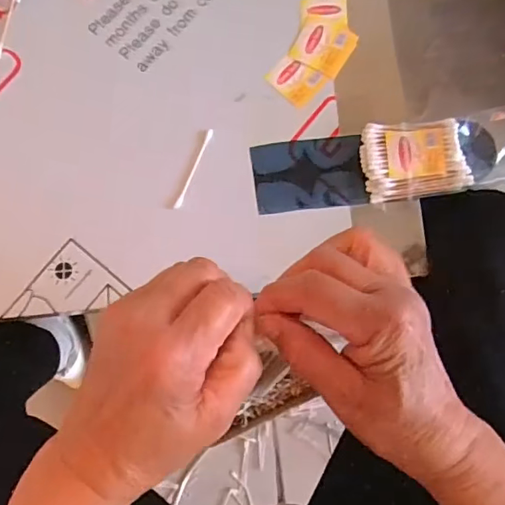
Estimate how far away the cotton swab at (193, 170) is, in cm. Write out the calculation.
Endpoints: (211, 129), (175, 209)
Actual size ≈ 7.3 cm
Size in pixels = √((211 − 175)² + (209 − 129)²) = 88 px
Focal length ≈ 520 px
Depth = focal length × actual size ÷ size in pixels = 520 × 7.3 ÷ 88 = 43.1 cm
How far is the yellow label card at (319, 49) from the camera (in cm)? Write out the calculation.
Endpoints: (298, 32), (348, 59)
Actual size ≈ 4.9 cm
Size in pixels = √((348 − 298)² + (59 − 32)²) = 57 px
Depth = focal length × actual size ÷ size in pixels = 520 × 4.9 ÷ 57 = 44.7 cm
